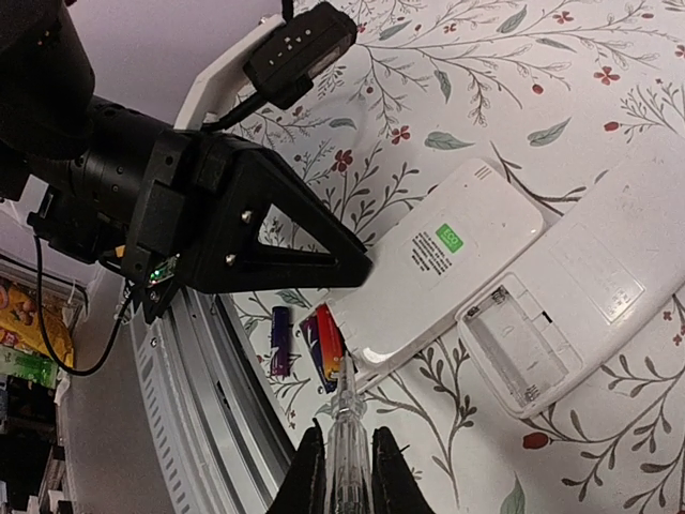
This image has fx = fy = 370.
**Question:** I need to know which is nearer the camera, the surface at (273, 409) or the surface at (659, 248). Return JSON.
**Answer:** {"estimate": "surface at (659, 248)"}

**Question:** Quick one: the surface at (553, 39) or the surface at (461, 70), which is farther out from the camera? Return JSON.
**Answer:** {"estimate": "surface at (461, 70)"}

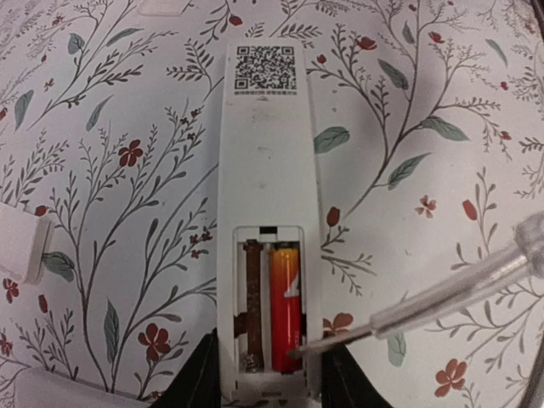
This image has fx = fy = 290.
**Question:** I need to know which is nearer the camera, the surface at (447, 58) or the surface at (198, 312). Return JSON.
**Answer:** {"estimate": "surface at (198, 312)"}

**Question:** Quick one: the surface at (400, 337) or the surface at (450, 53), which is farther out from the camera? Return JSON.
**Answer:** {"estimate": "surface at (450, 53)"}

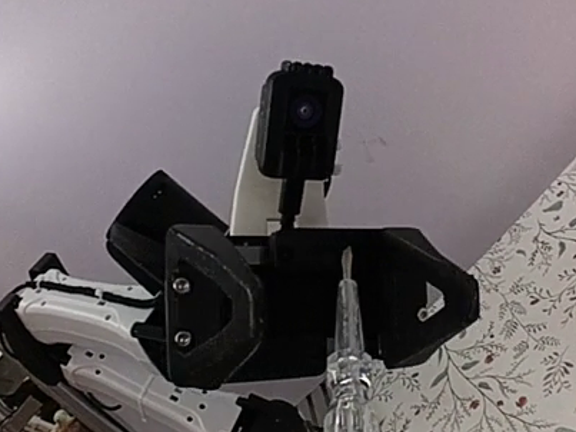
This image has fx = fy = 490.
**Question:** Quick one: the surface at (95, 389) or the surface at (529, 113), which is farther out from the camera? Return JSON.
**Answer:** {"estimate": "surface at (529, 113)"}

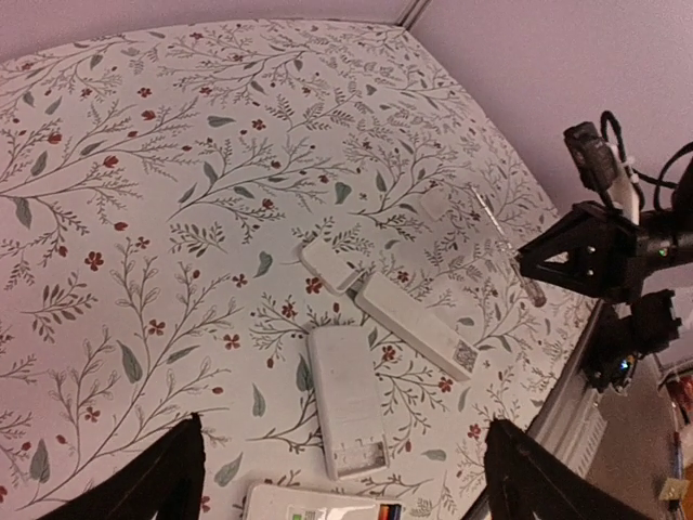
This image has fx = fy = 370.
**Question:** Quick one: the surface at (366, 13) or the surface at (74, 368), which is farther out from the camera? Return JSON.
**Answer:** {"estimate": "surface at (366, 13)"}

